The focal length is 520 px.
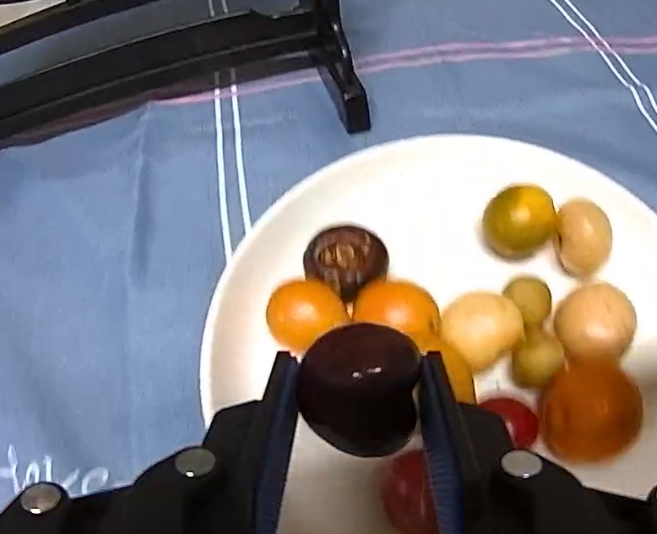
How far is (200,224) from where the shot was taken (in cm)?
30.1

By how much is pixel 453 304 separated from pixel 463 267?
4.8 centimetres

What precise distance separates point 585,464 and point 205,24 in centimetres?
35.1

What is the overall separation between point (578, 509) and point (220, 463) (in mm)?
57

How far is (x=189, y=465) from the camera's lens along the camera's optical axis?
0.080 m

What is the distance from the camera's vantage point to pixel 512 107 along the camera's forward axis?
0.332 metres

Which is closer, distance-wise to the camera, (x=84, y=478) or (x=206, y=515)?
(x=206, y=515)

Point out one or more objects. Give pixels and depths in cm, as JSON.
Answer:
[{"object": "black wooden stand", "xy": [118, 51], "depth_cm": 32.2}, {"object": "plate", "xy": [271, 220], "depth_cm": 25.8}, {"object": "dark fruit", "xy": [360, 399], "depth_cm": 10.8}]

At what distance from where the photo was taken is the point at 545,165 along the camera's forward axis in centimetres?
27.4

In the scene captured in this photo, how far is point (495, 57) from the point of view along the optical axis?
1.181 feet

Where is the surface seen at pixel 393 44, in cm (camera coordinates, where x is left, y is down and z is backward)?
(-5.1, -17.6, -38.2)

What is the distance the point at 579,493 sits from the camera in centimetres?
6.8

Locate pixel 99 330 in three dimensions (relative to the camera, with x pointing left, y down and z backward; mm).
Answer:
(125, 36, -263)

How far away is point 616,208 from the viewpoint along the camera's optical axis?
10.09 inches

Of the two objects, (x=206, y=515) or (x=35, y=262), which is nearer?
(x=206, y=515)

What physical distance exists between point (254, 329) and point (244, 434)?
0.487 feet

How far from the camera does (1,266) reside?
0.956 feet

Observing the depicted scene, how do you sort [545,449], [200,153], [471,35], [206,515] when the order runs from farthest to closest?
[471,35]
[200,153]
[545,449]
[206,515]
